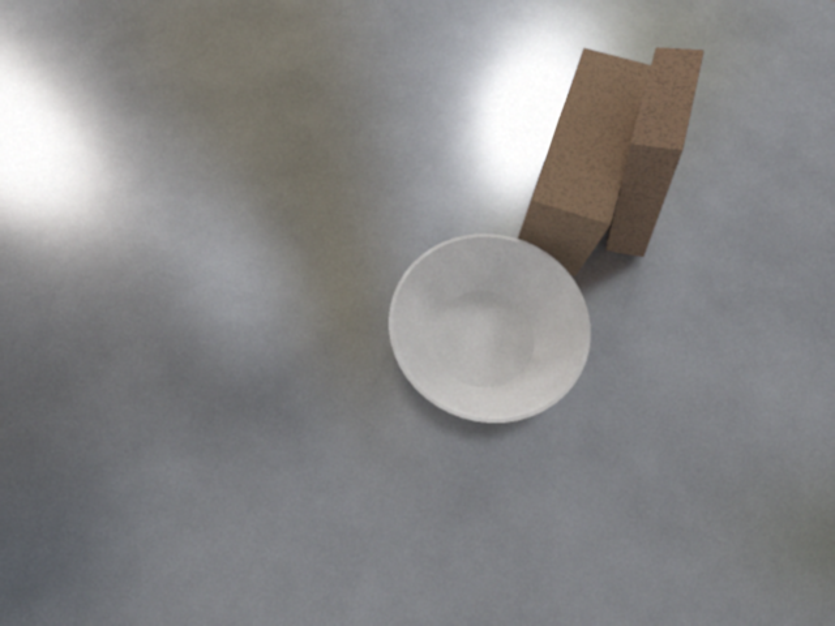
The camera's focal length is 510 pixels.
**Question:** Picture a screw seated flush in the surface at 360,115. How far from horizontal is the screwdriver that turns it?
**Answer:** Around 90°.

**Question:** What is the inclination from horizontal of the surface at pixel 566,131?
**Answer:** Around 0°.

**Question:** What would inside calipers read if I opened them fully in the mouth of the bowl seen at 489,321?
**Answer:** Around 10.5 centimetres.

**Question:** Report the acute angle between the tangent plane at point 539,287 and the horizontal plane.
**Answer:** Around 47°.

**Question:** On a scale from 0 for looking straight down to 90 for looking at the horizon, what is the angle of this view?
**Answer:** Around 22°.

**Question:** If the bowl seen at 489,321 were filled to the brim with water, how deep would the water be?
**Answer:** Around 2.7 centimetres.

